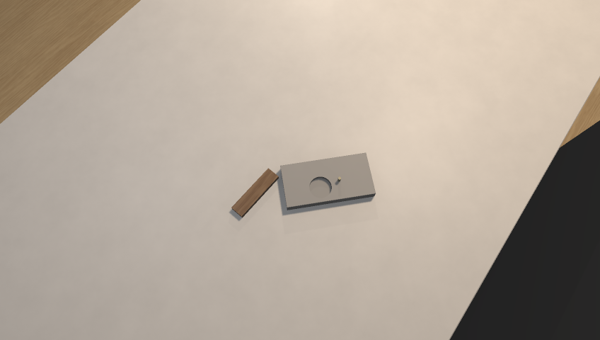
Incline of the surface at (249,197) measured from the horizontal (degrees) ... 0 deg
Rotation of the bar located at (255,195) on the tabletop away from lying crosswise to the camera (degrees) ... 50 deg
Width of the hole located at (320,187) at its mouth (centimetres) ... 4 centimetres
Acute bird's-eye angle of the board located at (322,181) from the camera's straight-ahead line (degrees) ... 80 deg
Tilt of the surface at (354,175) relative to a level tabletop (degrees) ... 0 deg
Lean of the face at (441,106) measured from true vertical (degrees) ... 90 deg
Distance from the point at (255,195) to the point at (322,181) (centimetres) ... 13 centimetres
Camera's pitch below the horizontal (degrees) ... 69 deg
